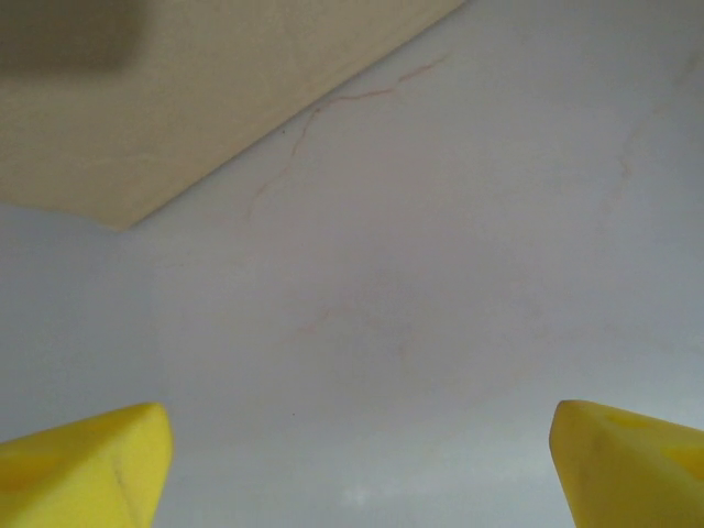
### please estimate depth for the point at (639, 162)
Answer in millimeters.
216 millimeters.

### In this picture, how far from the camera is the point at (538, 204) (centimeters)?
21.7 centimeters.

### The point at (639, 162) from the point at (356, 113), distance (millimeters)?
145 millimeters.

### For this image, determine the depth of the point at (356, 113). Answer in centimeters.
21.9 centimeters.

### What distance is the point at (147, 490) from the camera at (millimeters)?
86 millimeters.

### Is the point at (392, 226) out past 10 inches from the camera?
No.

